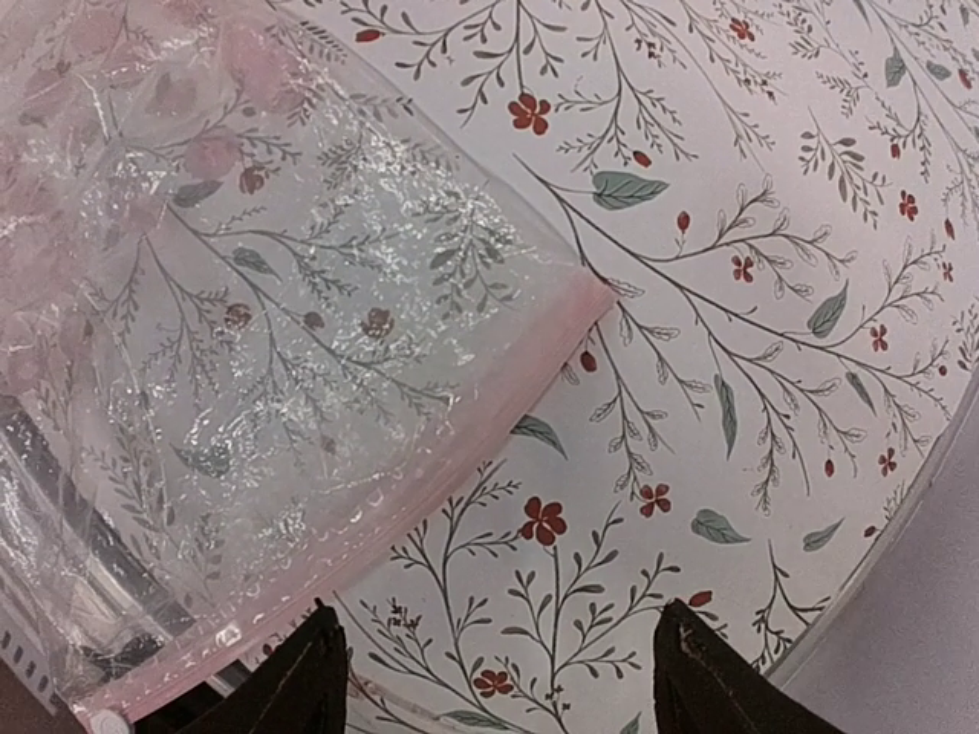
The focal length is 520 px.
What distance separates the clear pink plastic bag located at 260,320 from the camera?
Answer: 19 cm
